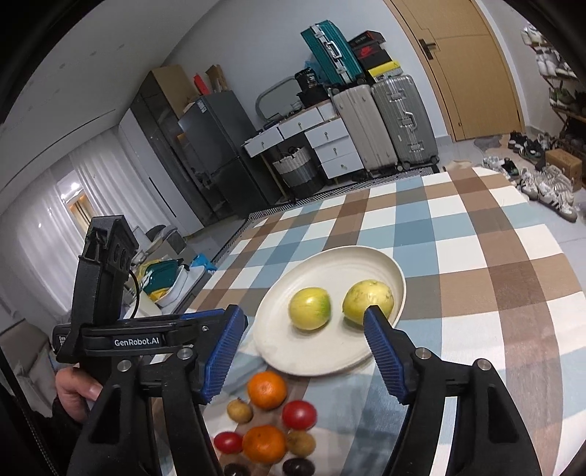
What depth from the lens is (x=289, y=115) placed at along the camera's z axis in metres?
1.996

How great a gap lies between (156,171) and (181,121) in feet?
3.348

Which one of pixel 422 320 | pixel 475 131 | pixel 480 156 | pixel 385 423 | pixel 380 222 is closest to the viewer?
pixel 385 423

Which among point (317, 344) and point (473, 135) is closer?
point (317, 344)

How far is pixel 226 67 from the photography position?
2001 mm

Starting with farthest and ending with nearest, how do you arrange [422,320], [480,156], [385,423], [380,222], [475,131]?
[475,131], [480,156], [380,222], [422,320], [385,423]

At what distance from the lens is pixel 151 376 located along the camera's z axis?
0.061 m

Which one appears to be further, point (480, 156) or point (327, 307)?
point (480, 156)

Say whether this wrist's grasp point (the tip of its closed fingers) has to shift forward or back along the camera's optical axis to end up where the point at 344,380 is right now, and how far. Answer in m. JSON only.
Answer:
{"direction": "forward", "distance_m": 0.069}

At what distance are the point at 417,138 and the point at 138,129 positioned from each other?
355.1cm

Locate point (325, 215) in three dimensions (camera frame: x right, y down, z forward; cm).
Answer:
(5.2, -8.9, 52.2)

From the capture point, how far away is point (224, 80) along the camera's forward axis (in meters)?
2.084

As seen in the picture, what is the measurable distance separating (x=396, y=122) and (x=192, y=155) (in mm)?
2337

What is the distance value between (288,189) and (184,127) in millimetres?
1492

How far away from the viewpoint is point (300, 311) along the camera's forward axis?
0.244 m

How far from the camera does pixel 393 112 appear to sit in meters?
1.479

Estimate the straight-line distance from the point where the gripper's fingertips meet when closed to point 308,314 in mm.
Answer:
114

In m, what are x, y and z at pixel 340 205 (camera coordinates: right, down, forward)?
(0.088, -0.117, 0.531)

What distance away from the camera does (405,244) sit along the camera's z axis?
0.313 meters

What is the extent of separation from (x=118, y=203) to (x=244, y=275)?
11.291 ft

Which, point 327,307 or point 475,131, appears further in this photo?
point 475,131

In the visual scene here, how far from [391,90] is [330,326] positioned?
1895 millimetres

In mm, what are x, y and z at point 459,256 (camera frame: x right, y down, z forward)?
(202, 3, 243)

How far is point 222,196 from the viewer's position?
275.6 centimetres

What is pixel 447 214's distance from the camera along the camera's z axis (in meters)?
0.317

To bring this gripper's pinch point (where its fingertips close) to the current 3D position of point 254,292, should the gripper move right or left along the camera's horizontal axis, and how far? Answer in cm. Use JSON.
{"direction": "left", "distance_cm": 9.2}

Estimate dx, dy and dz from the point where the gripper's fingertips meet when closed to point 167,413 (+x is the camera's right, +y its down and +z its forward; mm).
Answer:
(-42, 11, -84)
